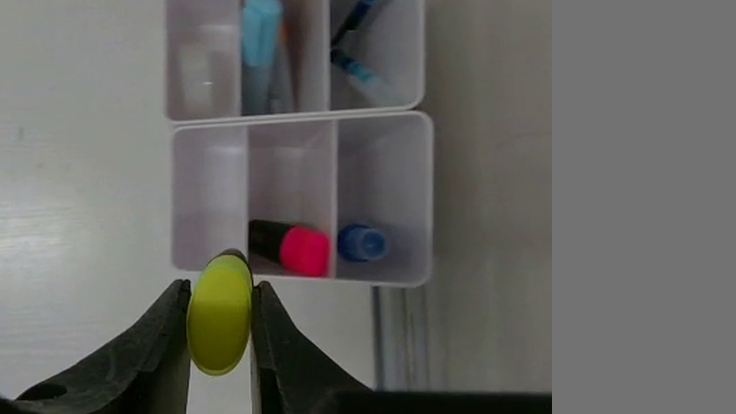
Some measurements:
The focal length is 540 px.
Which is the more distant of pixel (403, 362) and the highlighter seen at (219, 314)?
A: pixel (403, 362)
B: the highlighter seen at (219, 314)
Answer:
A
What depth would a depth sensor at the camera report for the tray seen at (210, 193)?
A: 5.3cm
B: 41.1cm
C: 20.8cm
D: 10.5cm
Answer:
B
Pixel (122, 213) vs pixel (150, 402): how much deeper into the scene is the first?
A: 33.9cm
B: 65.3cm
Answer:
A
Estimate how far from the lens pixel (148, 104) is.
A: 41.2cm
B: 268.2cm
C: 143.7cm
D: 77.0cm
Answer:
A
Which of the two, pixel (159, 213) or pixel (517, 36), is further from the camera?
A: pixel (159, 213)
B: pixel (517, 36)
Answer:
A
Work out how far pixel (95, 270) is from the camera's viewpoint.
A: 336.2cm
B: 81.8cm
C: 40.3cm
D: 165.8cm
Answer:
C
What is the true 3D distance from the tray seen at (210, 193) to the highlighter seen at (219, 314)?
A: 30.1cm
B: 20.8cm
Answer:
A
